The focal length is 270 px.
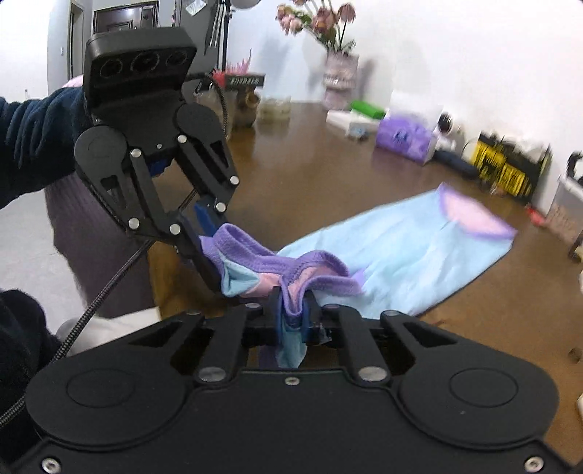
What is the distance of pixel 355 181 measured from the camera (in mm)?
453

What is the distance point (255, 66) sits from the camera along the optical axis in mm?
1879

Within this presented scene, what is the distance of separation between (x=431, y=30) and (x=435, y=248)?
788 millimetres

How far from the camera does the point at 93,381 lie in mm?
42

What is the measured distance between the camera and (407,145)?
0.59 metres

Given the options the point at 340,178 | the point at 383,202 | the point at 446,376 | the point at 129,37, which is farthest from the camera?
the point at 340,178

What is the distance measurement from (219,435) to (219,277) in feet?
0.50

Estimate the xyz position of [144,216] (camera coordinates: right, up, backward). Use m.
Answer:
(-0.097, 0.008, -0.162)

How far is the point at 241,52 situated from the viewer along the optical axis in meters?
2.10

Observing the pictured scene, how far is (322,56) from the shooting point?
1168mm

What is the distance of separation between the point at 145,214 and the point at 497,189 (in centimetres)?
69.8

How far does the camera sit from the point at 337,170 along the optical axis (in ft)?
1.58

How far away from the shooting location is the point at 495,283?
0.27 metres

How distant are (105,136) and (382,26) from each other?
1060 mm

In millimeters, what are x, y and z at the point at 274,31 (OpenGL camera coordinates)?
(-120, 1354, -1509)

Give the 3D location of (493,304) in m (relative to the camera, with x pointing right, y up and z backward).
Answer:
(0.227, -0.084, -0.238)

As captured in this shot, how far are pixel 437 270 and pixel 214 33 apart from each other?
11.472 ft

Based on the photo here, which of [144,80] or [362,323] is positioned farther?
[144,80]

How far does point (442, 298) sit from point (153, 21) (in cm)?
542.3

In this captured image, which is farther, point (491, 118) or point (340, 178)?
point (491, 118)

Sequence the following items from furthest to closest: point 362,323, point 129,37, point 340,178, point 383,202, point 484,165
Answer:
point 484,165
point 340,178
point 383,202
point 129,37
point 362,323

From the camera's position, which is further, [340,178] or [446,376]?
[340,178]

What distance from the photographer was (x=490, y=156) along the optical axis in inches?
21.03
